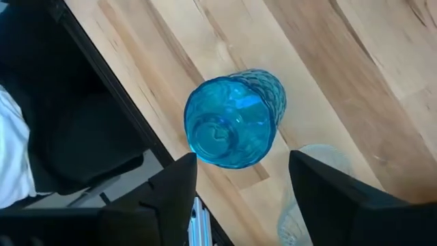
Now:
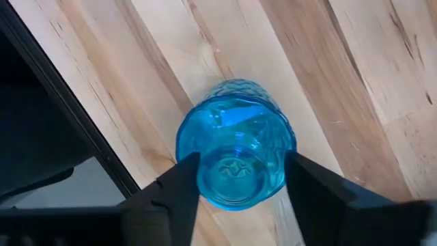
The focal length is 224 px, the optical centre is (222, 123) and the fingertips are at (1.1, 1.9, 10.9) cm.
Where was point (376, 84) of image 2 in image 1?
[386, 58]
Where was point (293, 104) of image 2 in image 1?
[300, 86]
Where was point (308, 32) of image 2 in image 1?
[309, 18]
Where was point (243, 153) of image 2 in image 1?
[224, 123]
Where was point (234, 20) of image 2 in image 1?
[241, 17]
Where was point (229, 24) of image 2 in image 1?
[238, 22]
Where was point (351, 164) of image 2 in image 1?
[368, 142]
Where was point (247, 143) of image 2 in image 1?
[233, 117]
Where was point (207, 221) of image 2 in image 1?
[234, 195]
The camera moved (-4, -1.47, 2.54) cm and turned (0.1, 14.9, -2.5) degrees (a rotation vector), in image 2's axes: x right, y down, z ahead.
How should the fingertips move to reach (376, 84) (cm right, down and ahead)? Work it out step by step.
Same point in image 1: (386, 58)
Lens distortion: small
Corrected for the turn = (386, 58) rotated by (-0.1, -14.9, 2.5) degrees = (312, 72)
Disparity in x = 312 - 376 = -64 px
Pixels from centre = 312 - 222 = 90 px
Depth = (focal length * move right - pixels from centre * move ahead) / disparity = (224 * (-4) - 90 * 2.54) / (-64) = (-896 - 228.6) / (-64) = -1124.6 / (-64) = 17.6 cm
Right of the camera ~ 12.3 cm
Down from the camera ~ -3.1 cm
From the fingertips = (right, down, depth) - fingertips = (12.3, -3.1, 17.6) - (1.1, 1.9, 10.9) = (11.2, -5.0, 6.7) cm
Between the fingers? no
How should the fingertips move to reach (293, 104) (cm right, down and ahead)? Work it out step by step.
Same point in image 1: (300, 86)
Lens distortion: small
Corrected for the turn = (300, 86) rotated by (-0.1, -14.9, 2.5) degrees = (240, 90)
Disparity in x = 240 - 293 = -53 px
Pixels from centre = 240 - 222 = 18 px
Depth = (focal length * move right - pixels from centre * move ahead) / disparity = (224 * (-4) - 18 * 2.54) / (-53) = (-896 - 45.72) / (-53) = -941.72 / (-53) = 17.8 cm
Right of the camera = (x - centre x) * depth / focal length = (293 - 222) * 17.8 / 224 = 5.6 cm
Down from the camera = (y - centre y) * depth / focal length = (104 - 123) * 17.8 / 224 = -1.5 cm
From the fingertips = (right, down, depth) - fingertips = (5.6, -1.5, 17.8) - (1.1, 1.9, 10.9) = (4.5, -3.4, 6.9) cm
Between the fingers? no
